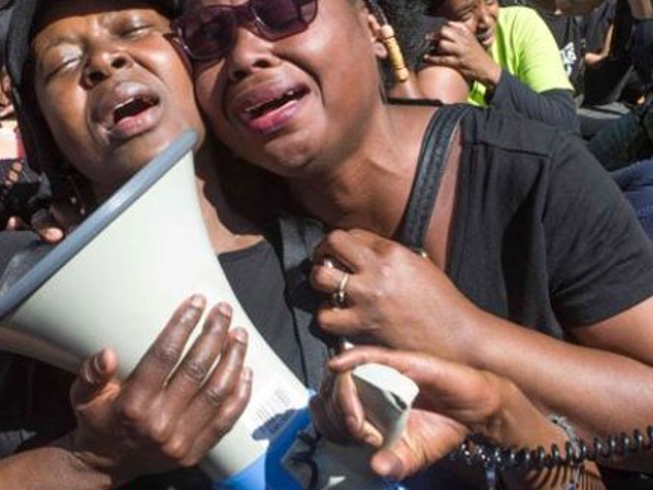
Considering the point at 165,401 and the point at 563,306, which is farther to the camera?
the point at 563,306

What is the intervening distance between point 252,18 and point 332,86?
166mm

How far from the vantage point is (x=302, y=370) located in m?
1.90

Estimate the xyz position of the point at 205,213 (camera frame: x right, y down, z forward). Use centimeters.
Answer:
(-21, -6, 210)

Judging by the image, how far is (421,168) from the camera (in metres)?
1.95

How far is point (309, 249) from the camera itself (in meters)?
2.02

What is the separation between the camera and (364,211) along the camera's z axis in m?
2.00

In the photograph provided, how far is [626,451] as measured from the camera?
176 centimetres

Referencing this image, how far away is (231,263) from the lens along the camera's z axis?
6.67ft

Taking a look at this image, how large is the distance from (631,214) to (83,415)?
0.90 meters

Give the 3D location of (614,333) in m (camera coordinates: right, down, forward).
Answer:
(0.44, 0.14, 1.87)

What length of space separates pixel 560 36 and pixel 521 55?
5450mm

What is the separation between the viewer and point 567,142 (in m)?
1.93

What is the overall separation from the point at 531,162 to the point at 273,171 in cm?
41

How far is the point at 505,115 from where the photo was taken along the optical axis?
199 cm

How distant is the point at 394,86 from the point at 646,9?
23.2 ft

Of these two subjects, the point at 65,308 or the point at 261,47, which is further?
the point at 261,47

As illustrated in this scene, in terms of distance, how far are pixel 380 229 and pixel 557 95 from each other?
274 centimetres

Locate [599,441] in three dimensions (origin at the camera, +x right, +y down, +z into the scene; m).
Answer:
(0.39, 0.28, 1.77)

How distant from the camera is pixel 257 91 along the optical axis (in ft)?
6.22

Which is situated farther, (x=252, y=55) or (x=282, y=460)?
(x=252, y=55)
